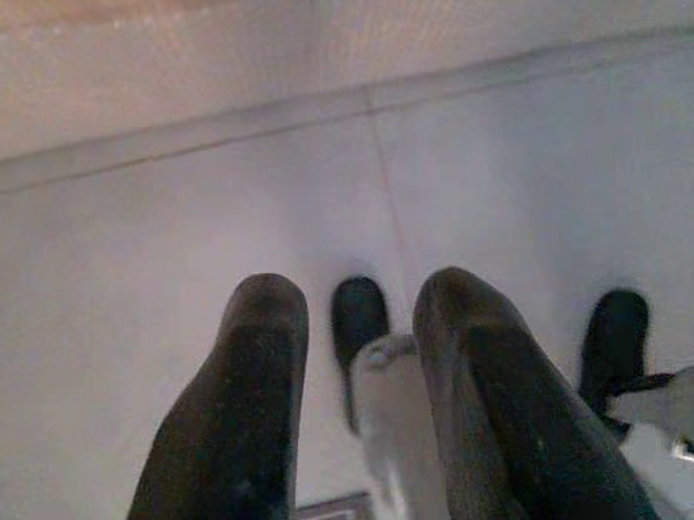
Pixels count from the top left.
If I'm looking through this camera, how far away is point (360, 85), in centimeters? 61.2 cm.
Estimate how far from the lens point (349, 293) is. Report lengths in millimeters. 595 mm.
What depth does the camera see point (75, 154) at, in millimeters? 589 mm.
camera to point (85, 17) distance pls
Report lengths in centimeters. 32.2 cm.
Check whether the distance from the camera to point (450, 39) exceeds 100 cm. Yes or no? No.
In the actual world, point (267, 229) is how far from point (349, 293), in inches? 4.8 in.
